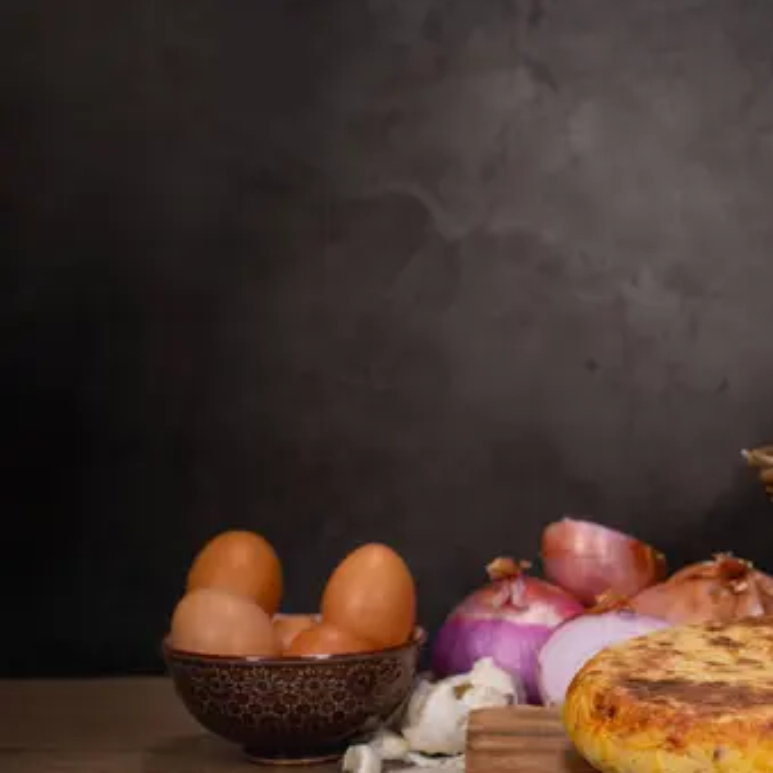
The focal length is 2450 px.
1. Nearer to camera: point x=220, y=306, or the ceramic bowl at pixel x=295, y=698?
The ceramic bowl at pixel x=295, y=698
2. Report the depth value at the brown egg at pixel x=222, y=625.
125 cm
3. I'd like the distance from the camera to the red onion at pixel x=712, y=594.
141 cm
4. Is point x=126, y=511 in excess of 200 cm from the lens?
No
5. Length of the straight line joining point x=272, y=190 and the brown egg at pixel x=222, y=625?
37 cm
